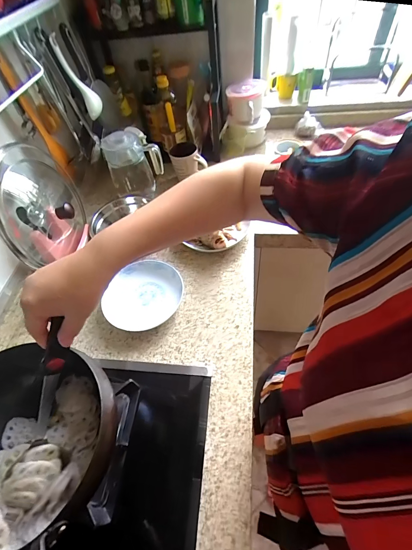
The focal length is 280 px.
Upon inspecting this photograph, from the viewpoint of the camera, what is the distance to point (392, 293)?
19.6 centimetres

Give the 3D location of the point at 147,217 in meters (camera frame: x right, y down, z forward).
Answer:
(-0.065, -0.063, 0.312)

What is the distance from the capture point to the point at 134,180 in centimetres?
86.9

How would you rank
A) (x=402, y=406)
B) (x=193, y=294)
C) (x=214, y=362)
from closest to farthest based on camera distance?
(x=402, y=406)
(x=214, y=362)
(x=193, y=294)

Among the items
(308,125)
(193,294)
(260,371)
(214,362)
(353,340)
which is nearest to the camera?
(353,340)

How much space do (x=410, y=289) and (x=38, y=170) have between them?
2.666 ft

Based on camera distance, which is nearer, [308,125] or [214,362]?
[214,362]

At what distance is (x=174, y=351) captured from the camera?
638 millimetres

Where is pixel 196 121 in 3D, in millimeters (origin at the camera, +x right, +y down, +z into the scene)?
(-33, -522, 961)

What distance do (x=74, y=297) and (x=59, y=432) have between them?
31.6 centimetres

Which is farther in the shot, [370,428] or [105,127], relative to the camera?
[105,127]

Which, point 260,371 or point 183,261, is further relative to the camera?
point 260,371

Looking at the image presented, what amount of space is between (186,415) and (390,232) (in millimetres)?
777

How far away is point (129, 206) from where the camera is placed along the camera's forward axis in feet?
2.77

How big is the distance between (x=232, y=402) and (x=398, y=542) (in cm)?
40.6

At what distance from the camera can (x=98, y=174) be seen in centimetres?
89.7

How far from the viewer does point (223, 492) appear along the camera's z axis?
482 millimetres

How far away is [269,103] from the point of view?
1.20 m

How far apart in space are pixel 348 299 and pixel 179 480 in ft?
2.35

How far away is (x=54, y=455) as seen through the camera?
420 mm

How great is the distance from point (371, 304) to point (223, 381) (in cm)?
43.7

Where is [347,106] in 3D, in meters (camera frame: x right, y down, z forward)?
(0.574, -0.681, 1.148)

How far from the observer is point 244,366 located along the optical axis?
601mm
